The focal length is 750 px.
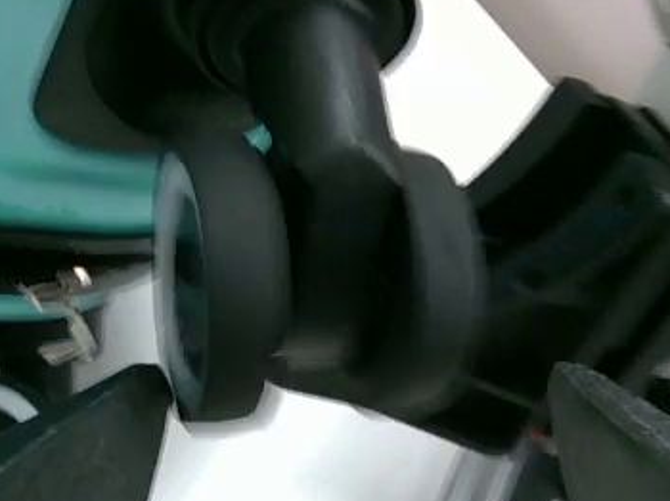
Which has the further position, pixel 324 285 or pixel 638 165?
pixel 638 165

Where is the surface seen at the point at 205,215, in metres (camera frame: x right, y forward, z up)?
(-0.020, 0.121, 0.005)

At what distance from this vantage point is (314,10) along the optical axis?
140mm

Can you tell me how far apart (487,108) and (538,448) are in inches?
10.42

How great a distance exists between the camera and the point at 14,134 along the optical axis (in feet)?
0.526

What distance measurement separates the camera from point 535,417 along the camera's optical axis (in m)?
0.225

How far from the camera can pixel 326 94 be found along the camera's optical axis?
0.134m

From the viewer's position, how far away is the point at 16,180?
17.6 cm

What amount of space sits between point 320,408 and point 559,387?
224 millimetres

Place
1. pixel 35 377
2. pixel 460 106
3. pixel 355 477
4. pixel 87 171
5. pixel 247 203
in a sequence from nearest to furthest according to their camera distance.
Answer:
pixel 247 203
pixel 87 171
pixel 35 377
pixel 355 477
pixel 460 106

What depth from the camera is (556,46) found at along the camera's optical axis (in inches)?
25.34

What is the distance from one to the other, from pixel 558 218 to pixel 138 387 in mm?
132

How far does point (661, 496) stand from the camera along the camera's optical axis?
0.092 m

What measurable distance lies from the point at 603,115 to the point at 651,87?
0.018 meters

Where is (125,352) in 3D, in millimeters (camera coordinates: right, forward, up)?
(-87, 317, -43)

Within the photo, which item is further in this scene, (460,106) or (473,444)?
(460,106)

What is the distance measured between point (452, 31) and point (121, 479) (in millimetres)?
503

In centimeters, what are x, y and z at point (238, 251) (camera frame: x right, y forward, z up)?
(-1.5, 12.1, 0.0)

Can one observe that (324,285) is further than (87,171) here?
No

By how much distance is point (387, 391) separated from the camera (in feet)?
0.488

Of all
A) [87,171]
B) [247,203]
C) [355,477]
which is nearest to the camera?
[247,203]

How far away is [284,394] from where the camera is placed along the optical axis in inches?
13.83

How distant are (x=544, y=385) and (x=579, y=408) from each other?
9.5cm
